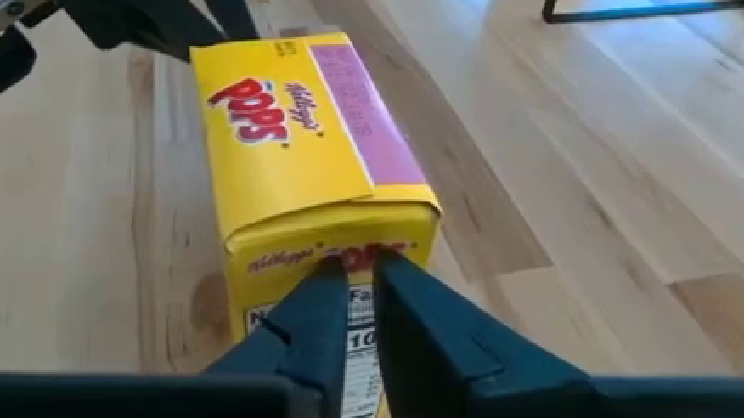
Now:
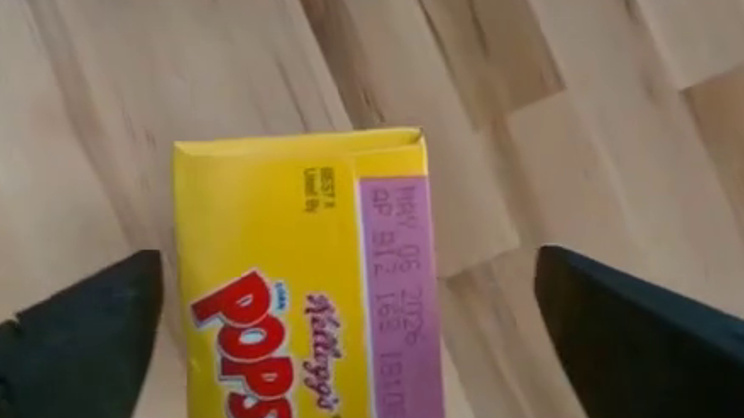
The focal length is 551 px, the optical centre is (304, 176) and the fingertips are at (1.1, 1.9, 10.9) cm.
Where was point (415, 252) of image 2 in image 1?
[353, 70]
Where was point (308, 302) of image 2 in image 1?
[287, 86]
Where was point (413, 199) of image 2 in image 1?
[345, 53]
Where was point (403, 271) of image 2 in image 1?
[348, 75]
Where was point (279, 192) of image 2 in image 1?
[265, 51]
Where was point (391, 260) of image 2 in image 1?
[338, 71]
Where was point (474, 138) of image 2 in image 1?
[469, 287]
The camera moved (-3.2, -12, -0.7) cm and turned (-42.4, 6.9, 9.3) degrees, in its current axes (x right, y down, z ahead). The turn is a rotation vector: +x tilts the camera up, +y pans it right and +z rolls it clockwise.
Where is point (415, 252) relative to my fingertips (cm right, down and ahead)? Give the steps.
Match in image 1: (353, 70)
Lens distortion: small
Corrected for the turn = (353, 70) rotated by (42.4, -6.9, -9.3) degrees = (214, -566)
Parallax in y = -566 - 252 = -818 px
Pixels from centre = -566 - 176 = -742 px
Depth = (focal length × move down - pixels from centre × move ahead) / parallax = (551 × (-12) - (-742) × (-0.7)) / (-818) = (-6612 - 519.4) / (-818) = -7131.4 / (-818) = 8.7 cm
Right of the camera = (x - centre x) × depth / focal length = (415 - 304) × 8.7 / 551 = 1.8 cm
Down from the camera = (y - centre y) × depth / focal length = (252 - 176) × 8.7 / 551 = 1.2 cm
From the fingertips = (right, down, depth) - fingertips = (1.8, 1.2, 8.7) - (1.1, 1.9, 10.9) = (0.7, -0.7, -2.2) cm
Between the fingers? maybe
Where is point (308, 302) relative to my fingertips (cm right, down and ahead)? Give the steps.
Match in image 1: (287, 86)
Lens distortion: small
Corrected for the turn = (287, 86) rotated by (42.4, -6.9, -9.3) degrees = (114, -511)
Parallax in y = -511 - 302 = -813 px
Pixels from centre = -511 - 176 = -687 px
Depth = (focal length × move down - pixels from centre × move ahead) / parallax = (551 × (-12) - (-687) × (-0.7)) / (-813) = (-6612 - 480.9) / (-813) = -7092.9 / (-813) = 8.7 cm
Right of the camera = (x - centre x) × depth / focal length = (308 - 304) × 8.7 / 551 = 0.1 cm
Down from the camera = (y - centre y) × depth / focal length = (302 - 176) × 8.7 / 551 = 2.0 cm
From the fingertips = (right, down, depth) - fingertips = (0.1, 2.0, 8.7) - (1.1, 1.9, 10.9) = (-1.0, 0.1, -2.2) cm
Between the fingers? yes
